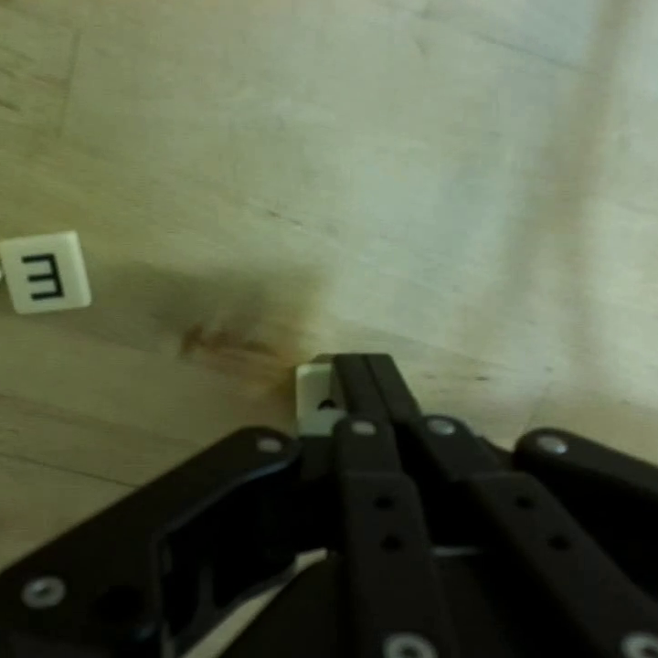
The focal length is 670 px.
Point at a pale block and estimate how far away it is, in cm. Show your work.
Location: (44, 263)
Edges: (6, 279), (85, 267)
Size in pixels = √((85 - 6)² + (279 - 267)²) = 80 px
Real size ≈ 2.0 cm
Depth = focal length × real size / size in pixels = 670 × 2.0 / 80 = 16.8 cm
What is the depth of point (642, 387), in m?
0.174
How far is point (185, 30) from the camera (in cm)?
14.2
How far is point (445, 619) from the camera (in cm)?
7.3
